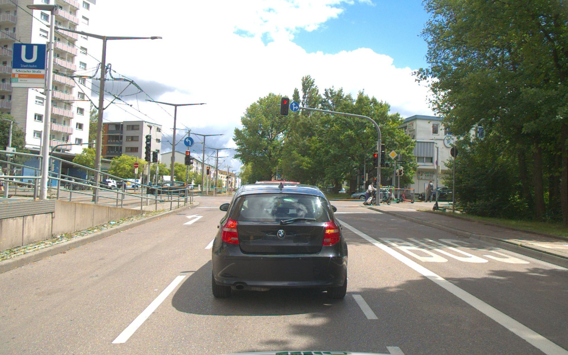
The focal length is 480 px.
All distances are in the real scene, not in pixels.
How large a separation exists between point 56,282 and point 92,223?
19.6 ft

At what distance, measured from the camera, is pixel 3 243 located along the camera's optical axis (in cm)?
825

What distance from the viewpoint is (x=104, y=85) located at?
95.1 ft

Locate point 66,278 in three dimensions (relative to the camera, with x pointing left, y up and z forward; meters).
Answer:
(3.34, -1.48, 7.17)

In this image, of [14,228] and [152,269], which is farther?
[14,228]

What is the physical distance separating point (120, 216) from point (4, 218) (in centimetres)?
651

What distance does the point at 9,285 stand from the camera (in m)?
6.65

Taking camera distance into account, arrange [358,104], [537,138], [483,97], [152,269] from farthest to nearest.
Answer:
[358,104], [537,138], [483,97], [152,269]

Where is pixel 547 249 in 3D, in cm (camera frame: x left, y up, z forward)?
(-541, -149, 997)

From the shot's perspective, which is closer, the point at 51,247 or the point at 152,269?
the point at 152,269

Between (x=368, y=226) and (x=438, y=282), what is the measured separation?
30.0 feet

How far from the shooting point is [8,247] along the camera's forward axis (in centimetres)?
854

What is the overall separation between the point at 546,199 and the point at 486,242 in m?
10.7

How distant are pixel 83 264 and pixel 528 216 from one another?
17980 mm

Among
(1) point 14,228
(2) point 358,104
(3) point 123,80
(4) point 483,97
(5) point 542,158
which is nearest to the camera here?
(1) point 14,228

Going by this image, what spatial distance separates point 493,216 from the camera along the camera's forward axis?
789 inches

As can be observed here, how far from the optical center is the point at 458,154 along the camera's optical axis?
2369cm

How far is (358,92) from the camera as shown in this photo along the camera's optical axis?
7235cm

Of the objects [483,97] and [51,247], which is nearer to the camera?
[51,247]

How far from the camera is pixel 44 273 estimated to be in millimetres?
7481

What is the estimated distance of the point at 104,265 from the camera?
27.0 feet

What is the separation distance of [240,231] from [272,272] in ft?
1.90

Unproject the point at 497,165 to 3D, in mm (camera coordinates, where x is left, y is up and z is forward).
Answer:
(-9684, 386, 22186)
